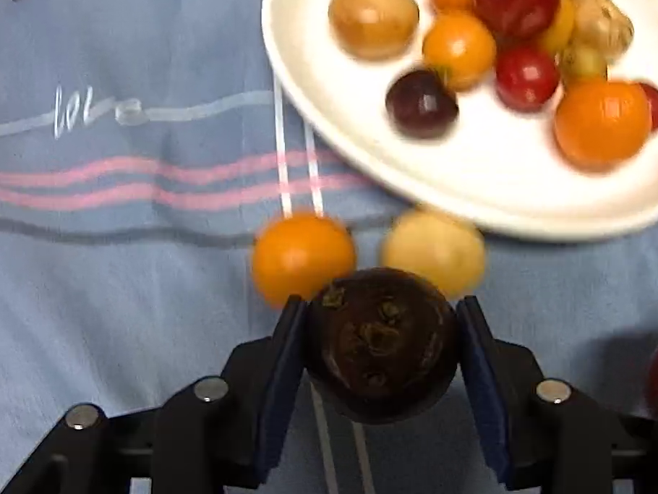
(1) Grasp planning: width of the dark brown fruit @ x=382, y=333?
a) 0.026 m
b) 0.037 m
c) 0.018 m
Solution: b
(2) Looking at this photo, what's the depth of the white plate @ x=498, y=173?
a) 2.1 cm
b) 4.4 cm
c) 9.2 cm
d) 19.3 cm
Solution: d
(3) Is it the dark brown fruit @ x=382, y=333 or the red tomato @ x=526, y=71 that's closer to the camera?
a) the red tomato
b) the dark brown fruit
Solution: b
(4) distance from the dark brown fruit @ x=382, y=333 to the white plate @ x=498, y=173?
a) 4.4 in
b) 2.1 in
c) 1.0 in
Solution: a
